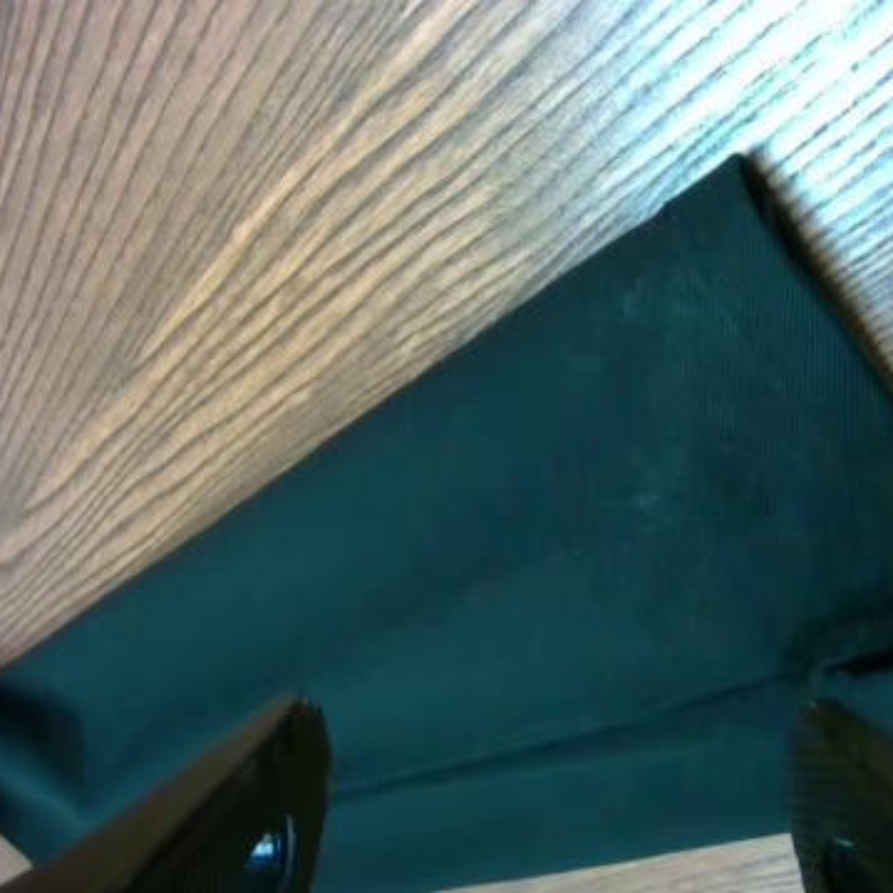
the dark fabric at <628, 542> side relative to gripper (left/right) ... right
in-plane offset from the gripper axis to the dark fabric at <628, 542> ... 20 mm right, 46 mm down
